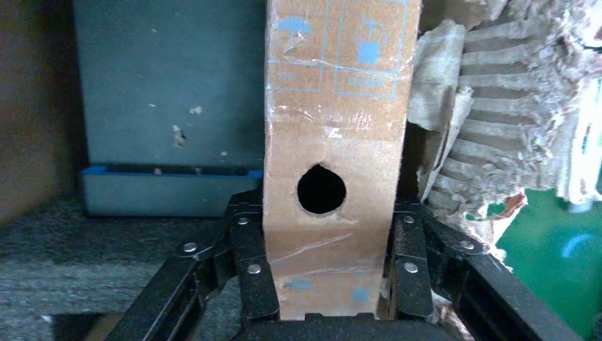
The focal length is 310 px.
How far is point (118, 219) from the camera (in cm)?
24.1
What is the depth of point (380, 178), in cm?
11.2
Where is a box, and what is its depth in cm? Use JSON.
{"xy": [333, 141], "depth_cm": 10.7}
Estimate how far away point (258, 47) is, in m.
0.22
